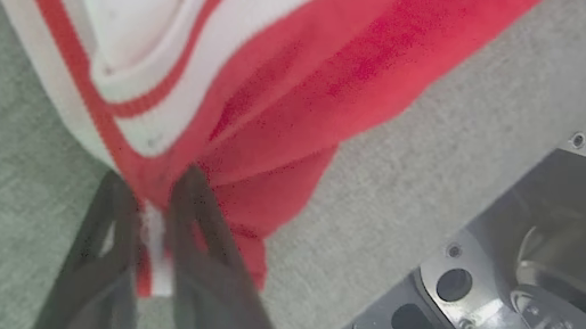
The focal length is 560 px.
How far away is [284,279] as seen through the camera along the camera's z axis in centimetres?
12.7

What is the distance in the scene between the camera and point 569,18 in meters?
0.121

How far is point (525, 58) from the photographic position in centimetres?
12.1

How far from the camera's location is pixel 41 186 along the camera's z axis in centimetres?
9.0

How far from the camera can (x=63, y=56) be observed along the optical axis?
8.3 cm

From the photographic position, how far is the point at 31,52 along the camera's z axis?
0.265 feet

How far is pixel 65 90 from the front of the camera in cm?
8.5

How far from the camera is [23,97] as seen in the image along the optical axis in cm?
8.3

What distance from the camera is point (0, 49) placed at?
0.079 meters
